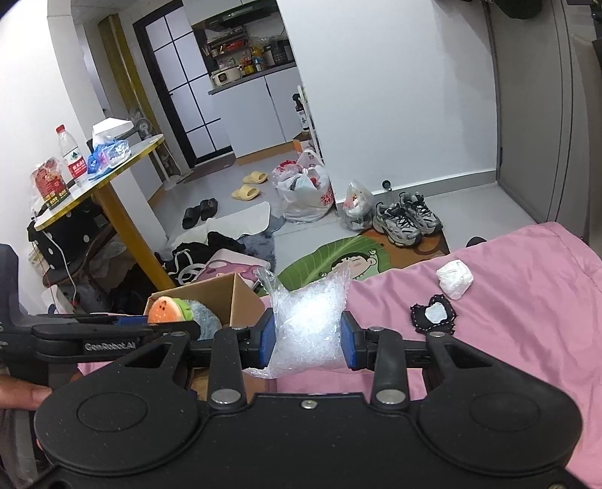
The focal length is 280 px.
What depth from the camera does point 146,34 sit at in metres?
1.92

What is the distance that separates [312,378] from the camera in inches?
12.37

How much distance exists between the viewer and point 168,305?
21.5 cm

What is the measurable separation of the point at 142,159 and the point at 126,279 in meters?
1.63

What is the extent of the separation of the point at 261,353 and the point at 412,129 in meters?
1.29

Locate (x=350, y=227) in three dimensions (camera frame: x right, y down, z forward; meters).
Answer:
(0.185, -0.097, 1.269)

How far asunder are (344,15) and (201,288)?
1.12m

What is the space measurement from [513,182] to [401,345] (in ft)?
4.84

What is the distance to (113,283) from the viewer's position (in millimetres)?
1252

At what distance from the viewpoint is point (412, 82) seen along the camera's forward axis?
1003 millimetres

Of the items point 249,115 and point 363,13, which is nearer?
point 363,13

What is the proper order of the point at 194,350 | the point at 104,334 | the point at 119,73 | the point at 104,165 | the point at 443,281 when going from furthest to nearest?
the point at 119,73
the point at 104,165
the point at 443,281
the point at 104,334
the point at 194,350

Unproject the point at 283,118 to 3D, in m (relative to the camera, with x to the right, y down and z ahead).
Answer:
(-0.218, -1.099, 2.201)

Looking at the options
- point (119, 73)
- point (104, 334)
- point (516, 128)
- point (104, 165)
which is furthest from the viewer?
point (119, 73)

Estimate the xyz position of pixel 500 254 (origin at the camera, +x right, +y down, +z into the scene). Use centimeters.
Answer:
(28.7, 0.8, 35.5)

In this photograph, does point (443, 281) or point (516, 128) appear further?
point (516, 128)

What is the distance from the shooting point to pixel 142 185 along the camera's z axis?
2.27 meters

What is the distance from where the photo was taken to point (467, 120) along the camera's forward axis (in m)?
1.09

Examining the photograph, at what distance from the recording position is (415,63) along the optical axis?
3.104 feet

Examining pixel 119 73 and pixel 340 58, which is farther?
pixel 119 73

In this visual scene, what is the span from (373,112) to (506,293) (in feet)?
3.38

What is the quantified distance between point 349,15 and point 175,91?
91.36 inches

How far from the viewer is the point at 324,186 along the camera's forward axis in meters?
1.31
